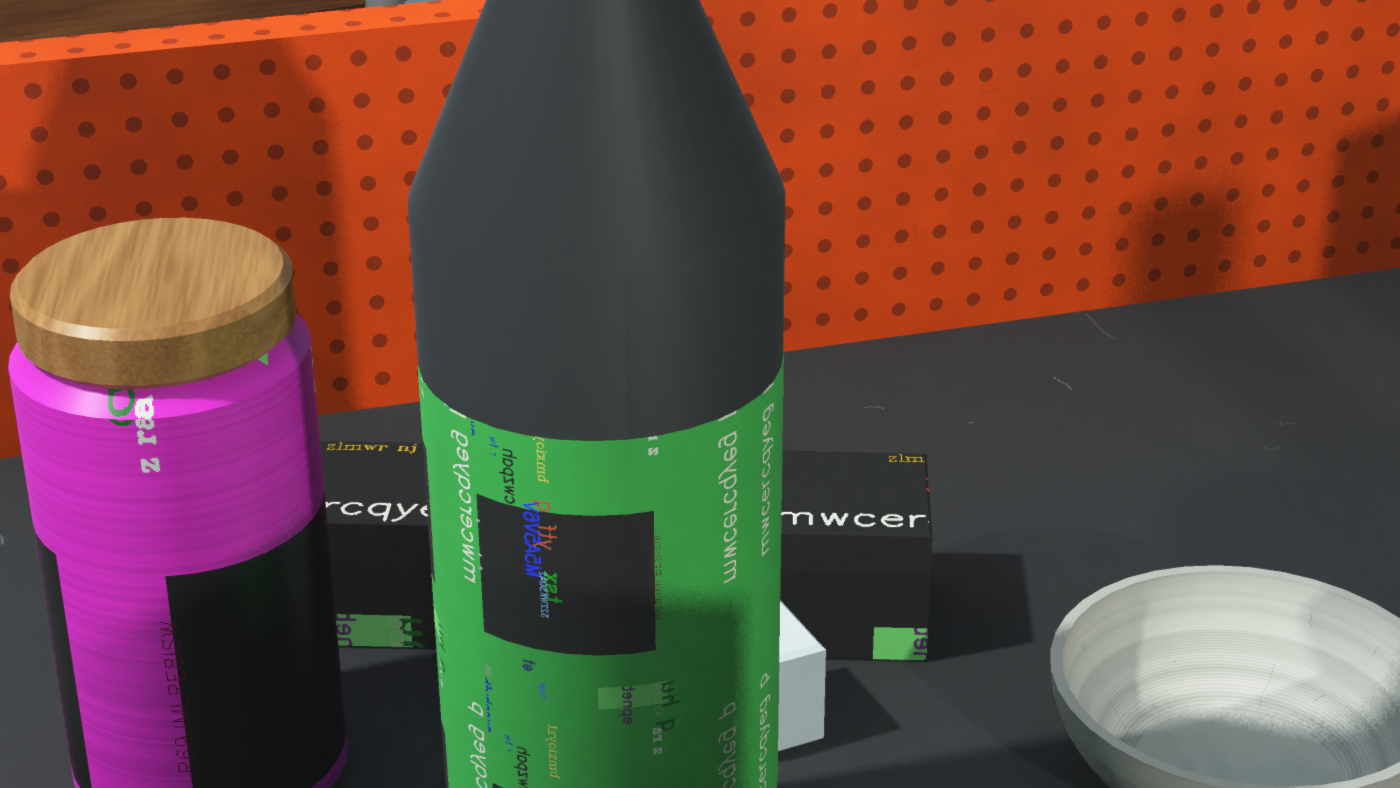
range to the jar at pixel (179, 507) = 539 mm
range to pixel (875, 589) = 650 mm
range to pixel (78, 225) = 735 mm
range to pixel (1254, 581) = 637 mm
